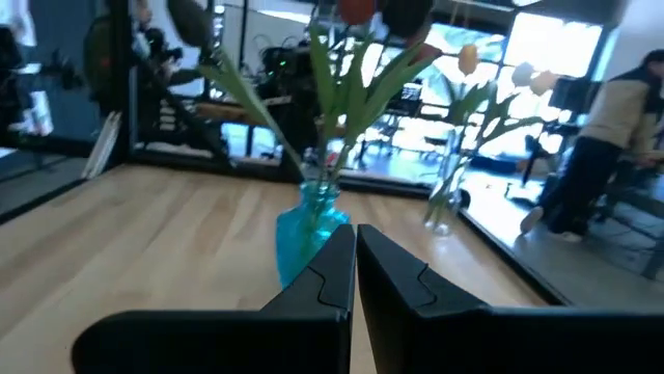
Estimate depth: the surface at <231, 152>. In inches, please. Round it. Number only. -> 30
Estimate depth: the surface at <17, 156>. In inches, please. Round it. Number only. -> 26
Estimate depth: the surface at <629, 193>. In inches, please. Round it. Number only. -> 107
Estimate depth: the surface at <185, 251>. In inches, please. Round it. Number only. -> 17
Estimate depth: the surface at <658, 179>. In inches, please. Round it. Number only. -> 106
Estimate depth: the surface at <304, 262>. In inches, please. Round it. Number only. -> 14
